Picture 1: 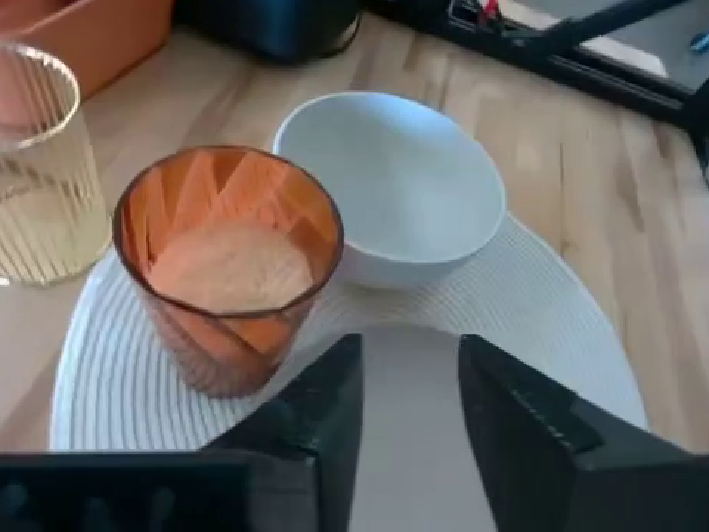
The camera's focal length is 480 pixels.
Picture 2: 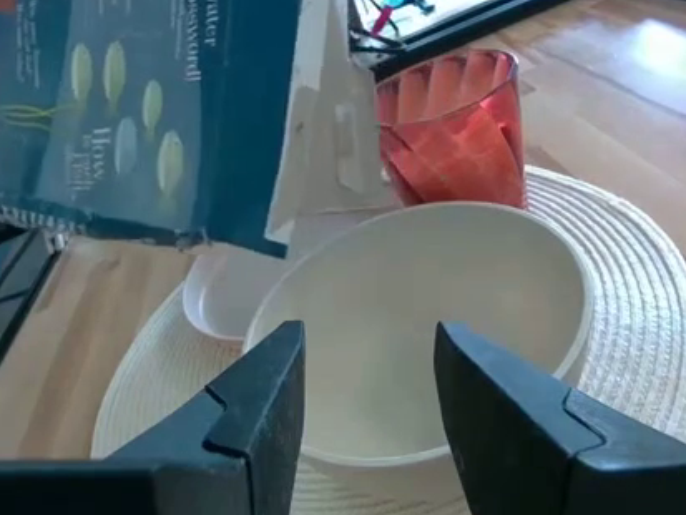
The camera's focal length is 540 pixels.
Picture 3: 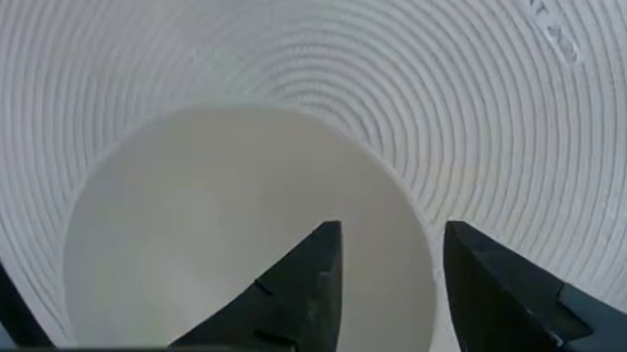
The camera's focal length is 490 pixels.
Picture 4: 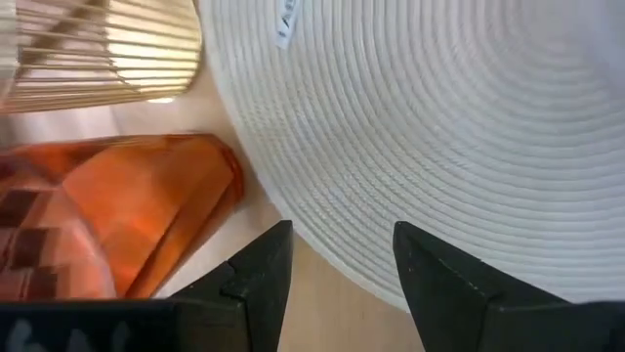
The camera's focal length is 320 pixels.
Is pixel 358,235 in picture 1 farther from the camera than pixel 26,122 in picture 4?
Yes
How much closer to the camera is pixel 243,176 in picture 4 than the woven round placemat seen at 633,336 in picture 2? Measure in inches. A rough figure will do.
2 inches
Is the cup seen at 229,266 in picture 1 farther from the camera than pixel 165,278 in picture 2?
No
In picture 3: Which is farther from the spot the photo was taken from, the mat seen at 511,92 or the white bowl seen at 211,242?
The white bowl
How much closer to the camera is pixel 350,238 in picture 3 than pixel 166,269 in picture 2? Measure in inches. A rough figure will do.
9 inches
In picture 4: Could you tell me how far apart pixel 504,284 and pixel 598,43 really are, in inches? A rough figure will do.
5 inches
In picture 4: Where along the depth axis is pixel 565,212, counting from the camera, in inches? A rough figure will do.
6 inches
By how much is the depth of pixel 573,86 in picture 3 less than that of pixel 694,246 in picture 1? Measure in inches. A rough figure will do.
9 inches
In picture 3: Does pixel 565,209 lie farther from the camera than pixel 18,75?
No
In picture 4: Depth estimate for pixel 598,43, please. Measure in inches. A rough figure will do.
5 inches
